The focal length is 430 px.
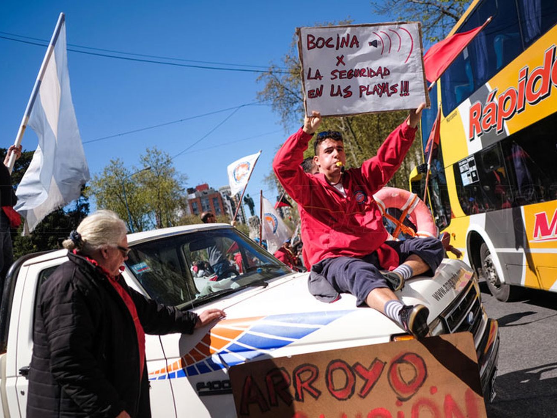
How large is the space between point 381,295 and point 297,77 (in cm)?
2553

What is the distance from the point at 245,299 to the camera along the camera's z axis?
2907 millimetres

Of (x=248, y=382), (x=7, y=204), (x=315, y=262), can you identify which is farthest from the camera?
(x=7, y=204)

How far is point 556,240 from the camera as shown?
5378mm

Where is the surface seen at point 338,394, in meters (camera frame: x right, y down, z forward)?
(0.31, 0.97, 2.26)

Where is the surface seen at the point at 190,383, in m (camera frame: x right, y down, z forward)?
(-0.50, 0.99, 2.48)

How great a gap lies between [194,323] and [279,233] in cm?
818

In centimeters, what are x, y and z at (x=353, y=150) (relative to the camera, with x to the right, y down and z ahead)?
(473, -365, 2711)

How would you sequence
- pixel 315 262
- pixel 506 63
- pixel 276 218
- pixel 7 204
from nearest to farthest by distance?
pixel 315 262, pixel 7 204, pixel 506 63, pixel 276 218

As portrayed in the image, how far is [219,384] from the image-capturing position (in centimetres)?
242

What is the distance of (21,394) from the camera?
9.52ft

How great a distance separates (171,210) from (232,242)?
4259cm

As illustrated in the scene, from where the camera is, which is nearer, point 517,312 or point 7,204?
point 7,204

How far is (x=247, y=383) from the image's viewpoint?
231cm

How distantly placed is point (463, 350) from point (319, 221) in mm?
1416

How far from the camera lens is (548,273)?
569 centimetres

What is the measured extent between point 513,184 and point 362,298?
4.92m

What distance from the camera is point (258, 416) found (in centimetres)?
230

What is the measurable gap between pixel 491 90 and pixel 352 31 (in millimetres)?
4073

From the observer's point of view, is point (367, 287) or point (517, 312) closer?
point (367, 287)

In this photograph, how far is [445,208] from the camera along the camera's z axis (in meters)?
9.43

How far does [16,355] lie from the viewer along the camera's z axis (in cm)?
295

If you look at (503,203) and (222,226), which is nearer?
(222,226)
